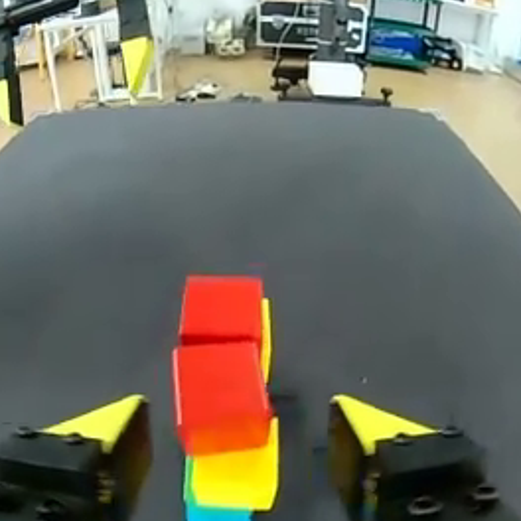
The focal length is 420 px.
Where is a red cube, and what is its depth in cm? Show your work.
Location: (222, 393)
Opposite edges: (176, 401), (265, 395)
Apparent size = sqrt((265 - 176)**2 + (401 - 395)**2) = 89 px
Actual size ~ 2.9 cm
Depth = focal length * actual size / apparent size = 420 * 2.9 / 89 = 13.7 cm
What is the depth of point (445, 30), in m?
3.695
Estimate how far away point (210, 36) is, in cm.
344.2
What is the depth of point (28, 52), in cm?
344.8
